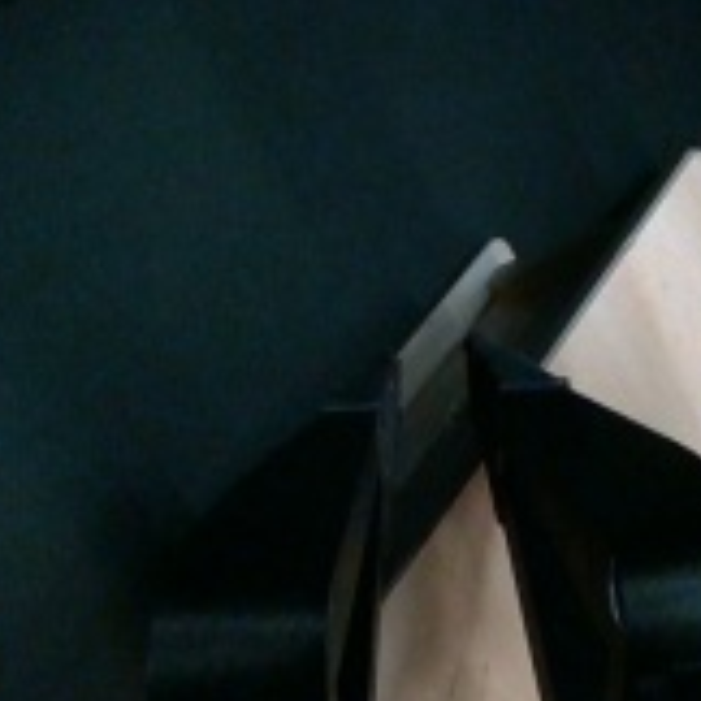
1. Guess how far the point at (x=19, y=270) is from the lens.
18.5 cm
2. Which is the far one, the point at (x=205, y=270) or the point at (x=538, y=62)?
The point at (x=538, y=62)
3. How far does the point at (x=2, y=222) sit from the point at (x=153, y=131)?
4.3 cm
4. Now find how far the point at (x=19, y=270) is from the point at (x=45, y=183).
1.8 cm
